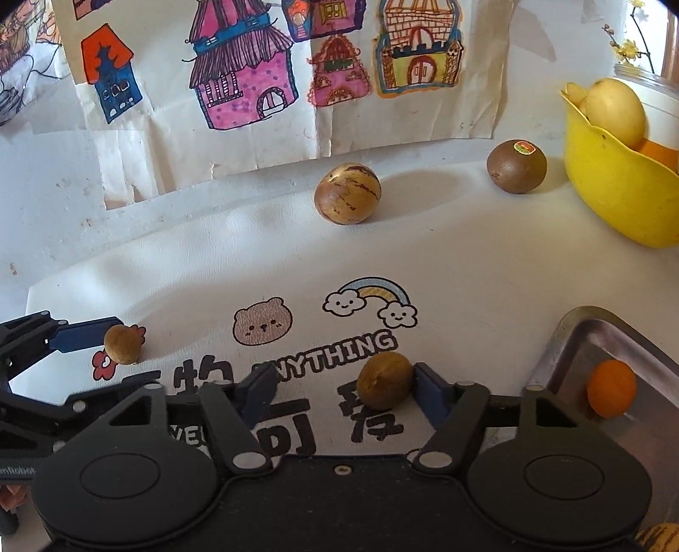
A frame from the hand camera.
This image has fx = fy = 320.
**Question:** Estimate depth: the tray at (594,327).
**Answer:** In this image, the depth of the tray at (594,327) is roughly 15.9 centimeters.

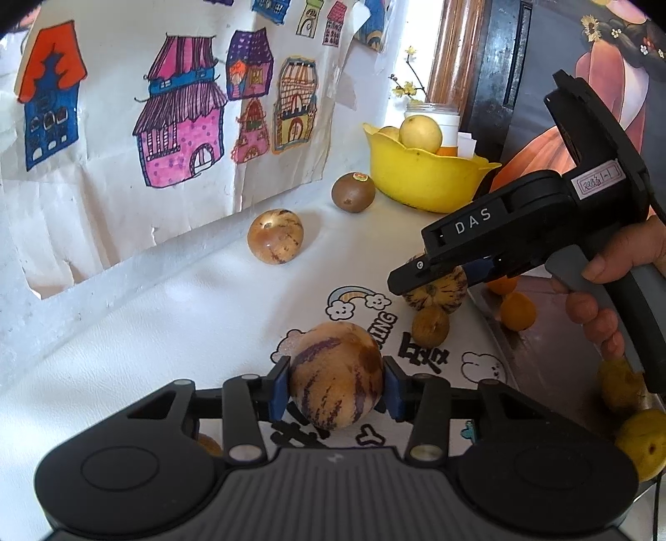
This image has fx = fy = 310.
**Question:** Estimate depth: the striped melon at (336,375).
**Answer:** In this image, the depth of the striped melon at (336,375) is roughly 12.5 centimeters.

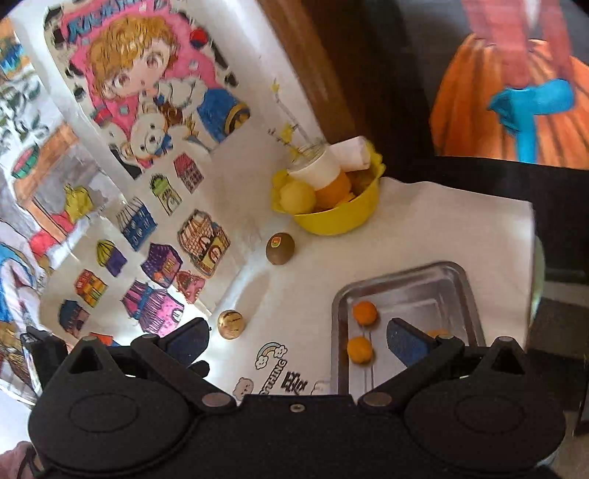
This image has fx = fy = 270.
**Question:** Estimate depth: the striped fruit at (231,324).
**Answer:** In this image, the depth of the striped fruit at (231,324) is roughly 43.2 centimeters.

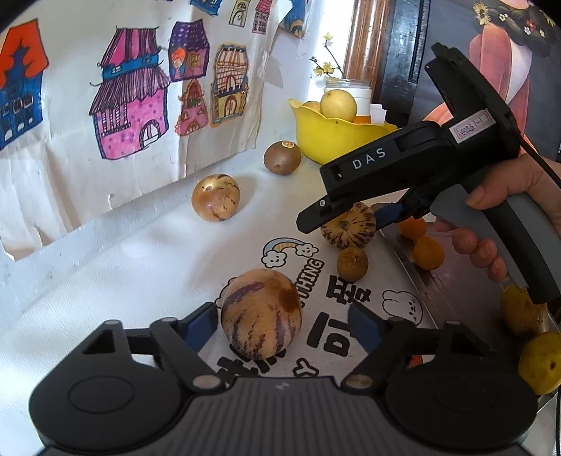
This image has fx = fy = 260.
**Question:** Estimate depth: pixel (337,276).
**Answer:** In this image, the depth of pixel (337,276) is roughly 21.8 centimeters.

